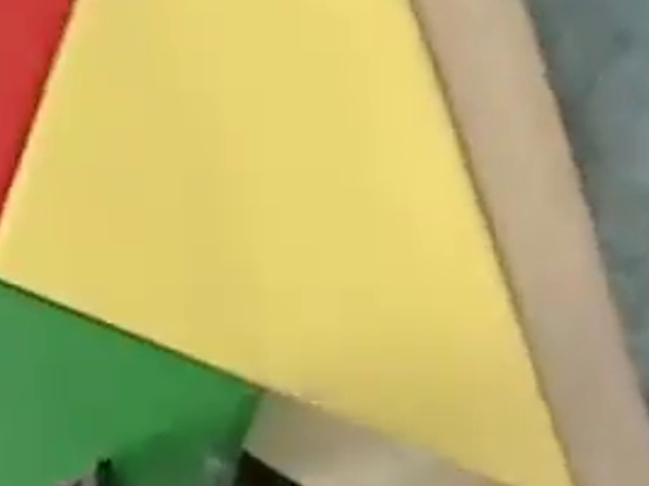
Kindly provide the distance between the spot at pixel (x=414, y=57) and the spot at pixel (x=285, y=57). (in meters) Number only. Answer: 0.013
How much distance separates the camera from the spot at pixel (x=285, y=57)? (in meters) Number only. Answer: 0.112
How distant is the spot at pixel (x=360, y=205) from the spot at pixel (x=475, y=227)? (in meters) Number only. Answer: 0.012
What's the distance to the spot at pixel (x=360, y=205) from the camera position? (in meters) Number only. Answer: 0.115
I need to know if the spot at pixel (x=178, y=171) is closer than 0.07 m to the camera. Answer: No.
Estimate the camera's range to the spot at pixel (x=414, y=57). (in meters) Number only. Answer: 0.113
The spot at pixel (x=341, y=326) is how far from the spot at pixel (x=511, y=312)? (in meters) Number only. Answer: 0.018
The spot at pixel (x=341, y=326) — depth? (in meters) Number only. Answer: 0.118
